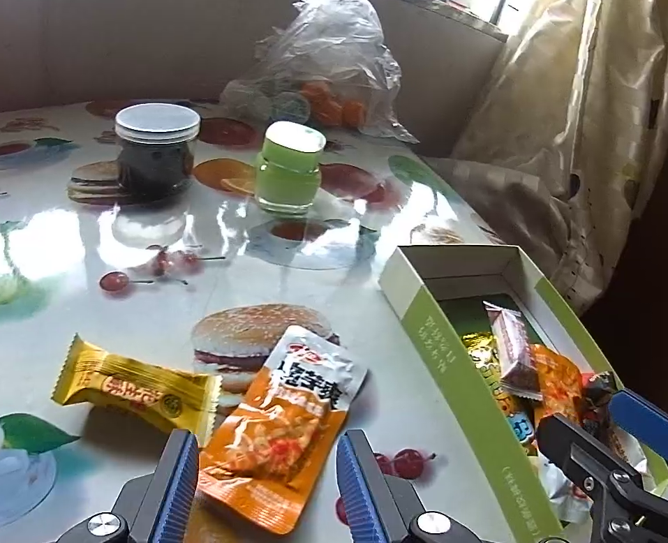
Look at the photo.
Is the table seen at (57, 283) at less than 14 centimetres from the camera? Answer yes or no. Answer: No
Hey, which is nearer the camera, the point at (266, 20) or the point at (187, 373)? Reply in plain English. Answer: The point at (187, 373) is closer.
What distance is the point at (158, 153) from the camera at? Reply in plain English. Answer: It's 31 centimetres away.
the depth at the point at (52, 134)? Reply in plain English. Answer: It's about 37 centimetres away.
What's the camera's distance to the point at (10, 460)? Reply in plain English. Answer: 14 centimetres.
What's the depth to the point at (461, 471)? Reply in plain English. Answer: I'd say 22 centimetres.
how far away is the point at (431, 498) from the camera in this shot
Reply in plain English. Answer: 20 centimetres or so.
